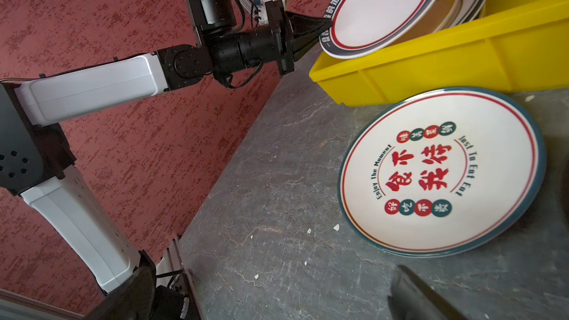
the plate seen at <442, 173> lateral position vs fingertips: 19 centimetres right
Image vertical correction to aim the jaws at the yellow plastic bin seen at <543, 42>: up
the yellow plastic bin seen at <543, 42> lateral position vs fingertips: 23 centimetres right
